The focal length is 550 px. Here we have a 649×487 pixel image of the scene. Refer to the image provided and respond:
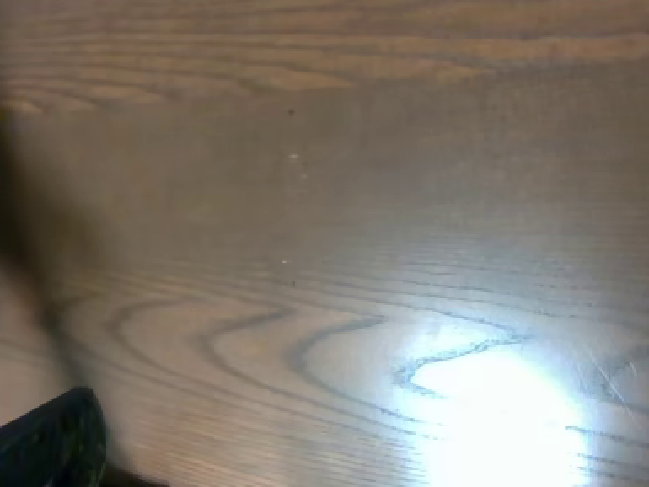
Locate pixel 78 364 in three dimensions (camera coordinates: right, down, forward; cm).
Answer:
(-25.5, 12.6, 59.5)

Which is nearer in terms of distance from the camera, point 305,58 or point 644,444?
point 644,444

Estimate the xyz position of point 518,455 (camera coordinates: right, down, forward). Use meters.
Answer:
(0.142, 0.155, 0.389)

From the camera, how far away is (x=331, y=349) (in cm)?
45.1

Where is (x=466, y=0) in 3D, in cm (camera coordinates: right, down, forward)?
(9.8, -16.7, 36.5)

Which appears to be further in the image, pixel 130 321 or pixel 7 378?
pixel 7 378

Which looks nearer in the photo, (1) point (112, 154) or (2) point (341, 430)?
(2) point (341, 430)

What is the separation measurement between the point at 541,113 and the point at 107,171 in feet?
1.31

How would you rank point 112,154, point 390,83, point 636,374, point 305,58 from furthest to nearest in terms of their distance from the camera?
1. point 112,154
2. point 305,58
3. point 390,83
4. point 636,374

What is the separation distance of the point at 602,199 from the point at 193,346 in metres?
0.37

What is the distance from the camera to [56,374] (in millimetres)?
613

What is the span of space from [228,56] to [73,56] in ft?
0.60

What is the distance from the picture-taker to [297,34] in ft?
1.40

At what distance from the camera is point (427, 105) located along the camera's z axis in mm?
387

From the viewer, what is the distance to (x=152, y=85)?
0.50 meters

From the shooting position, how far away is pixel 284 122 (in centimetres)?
44.4

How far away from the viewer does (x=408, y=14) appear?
38.5 centimetres

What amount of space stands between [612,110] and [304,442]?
13.98 inches

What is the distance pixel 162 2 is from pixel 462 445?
0.45m

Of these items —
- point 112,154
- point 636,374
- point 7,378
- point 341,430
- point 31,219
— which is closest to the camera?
point 636,374

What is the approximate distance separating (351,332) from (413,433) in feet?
0.30

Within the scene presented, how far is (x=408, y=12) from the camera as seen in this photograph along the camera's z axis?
0.39 metres

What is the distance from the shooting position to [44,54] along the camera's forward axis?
1.835ft
